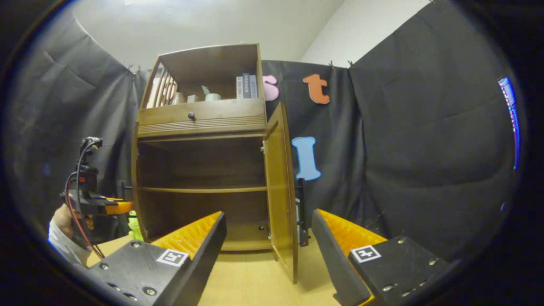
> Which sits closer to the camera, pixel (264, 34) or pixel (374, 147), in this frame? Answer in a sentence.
The nearer to the camera, of pixel (264, 34) and pixel (374, 147), is pixel (374, 147).
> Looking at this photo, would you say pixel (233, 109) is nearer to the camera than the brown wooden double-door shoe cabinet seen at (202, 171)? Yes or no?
yes
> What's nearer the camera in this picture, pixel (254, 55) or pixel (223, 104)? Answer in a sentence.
In the depth comparison of pixel (254, 55) and pixel (223, 104), the closer one is pixel (223, 104).
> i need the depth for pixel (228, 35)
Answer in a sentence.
From the look of it, pixel (228, 35) is 171.1 cm from the camera.
